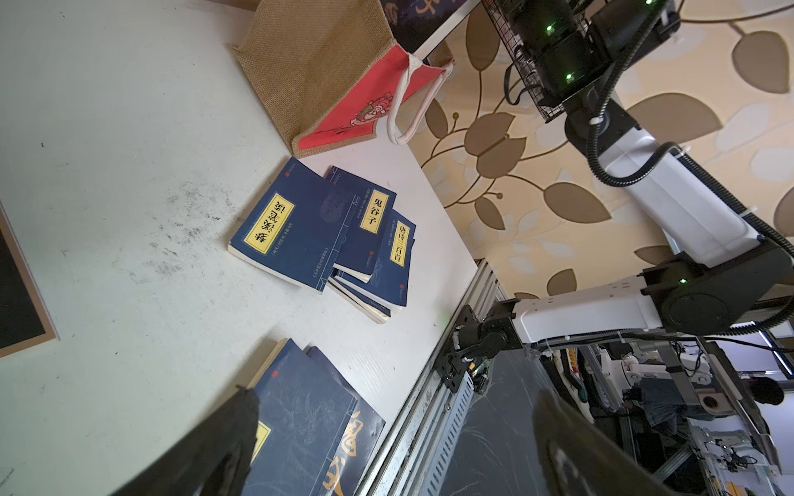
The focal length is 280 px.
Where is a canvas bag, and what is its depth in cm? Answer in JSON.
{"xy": [329, 69], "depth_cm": 38.7}
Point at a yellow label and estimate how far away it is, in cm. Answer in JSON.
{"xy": [266, 230], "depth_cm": 37.1}
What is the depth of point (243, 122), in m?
0.424
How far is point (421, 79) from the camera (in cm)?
45.5
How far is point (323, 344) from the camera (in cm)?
39.0
